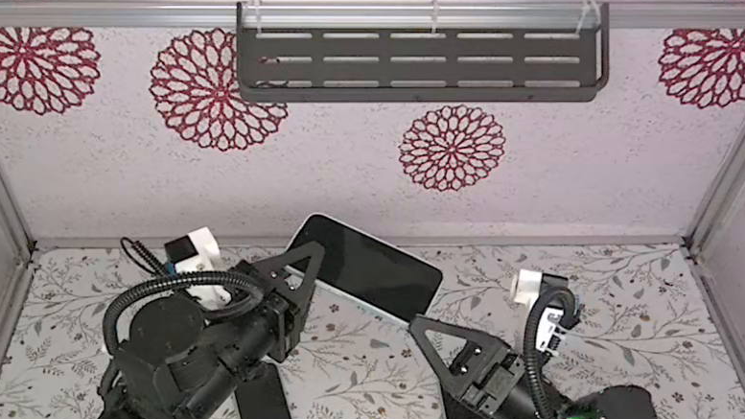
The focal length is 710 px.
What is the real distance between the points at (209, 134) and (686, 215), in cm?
83.0
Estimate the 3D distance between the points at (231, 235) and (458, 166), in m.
0.598
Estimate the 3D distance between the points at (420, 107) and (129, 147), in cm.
45.8
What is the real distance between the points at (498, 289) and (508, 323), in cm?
7.2
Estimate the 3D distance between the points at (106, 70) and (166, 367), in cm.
66.3
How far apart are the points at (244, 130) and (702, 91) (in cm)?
69.5
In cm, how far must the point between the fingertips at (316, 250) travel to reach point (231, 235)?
8.4
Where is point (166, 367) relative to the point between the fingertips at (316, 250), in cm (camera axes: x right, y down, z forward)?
-10.8, 10.0, -16.7
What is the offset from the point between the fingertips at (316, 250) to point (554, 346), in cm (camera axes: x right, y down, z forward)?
22.2, 9.2, -2.9
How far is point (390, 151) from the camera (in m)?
1.152
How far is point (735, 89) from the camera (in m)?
1.065
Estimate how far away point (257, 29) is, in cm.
94.1
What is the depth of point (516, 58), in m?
0.957
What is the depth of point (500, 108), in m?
1.089
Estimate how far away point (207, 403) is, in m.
0.597
